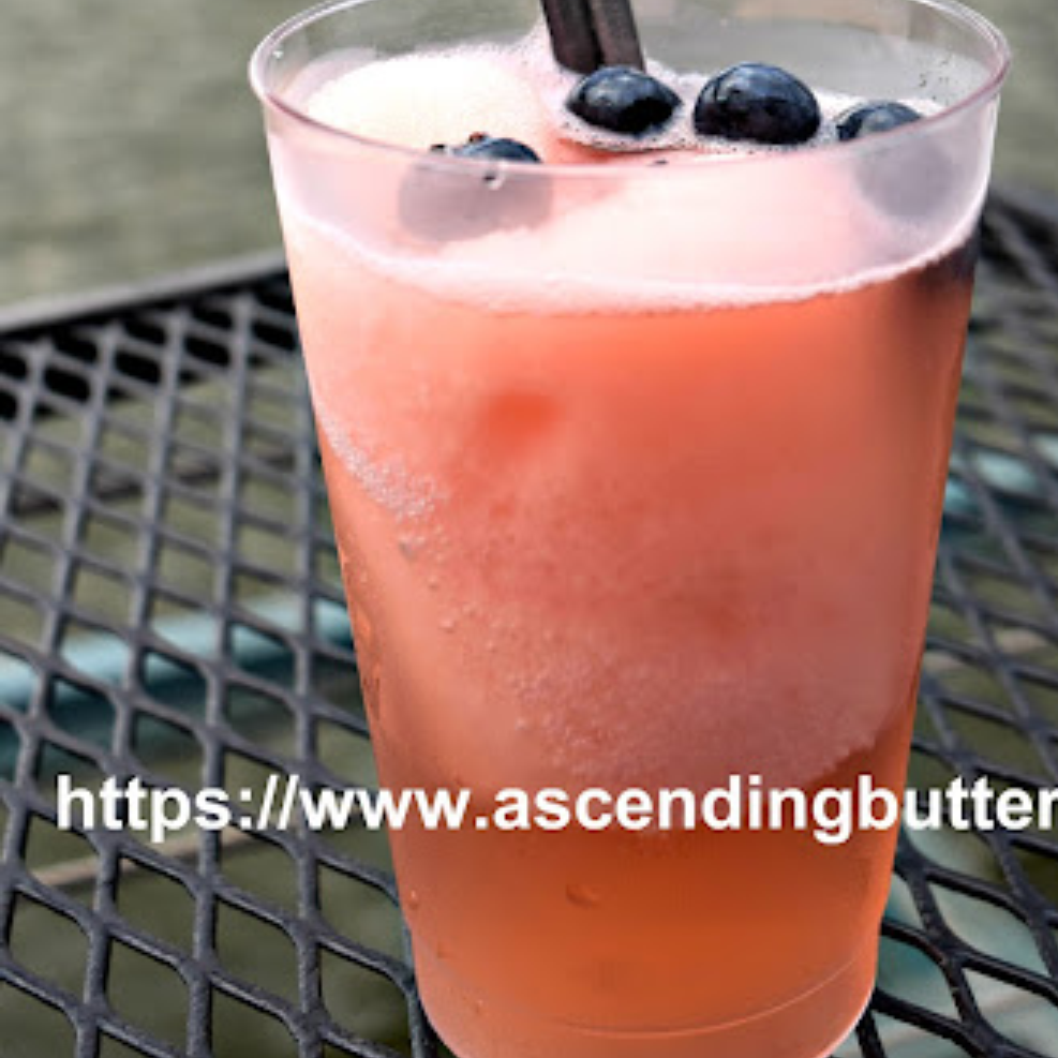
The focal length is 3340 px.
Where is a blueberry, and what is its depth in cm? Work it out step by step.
Location: (471, 197)
Edges: (400, 207), (545, 181)
Apparent span = √((545 - 400)² + (207 - 181)²) = 147 px
Real span ≈ 1.7 cm
Depth = focal length · real span / apparent span = 3340 · 1.7 / 147 = 38.6 cm
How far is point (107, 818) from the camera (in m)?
0.466
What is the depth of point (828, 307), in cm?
39.2
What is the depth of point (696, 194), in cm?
38.0
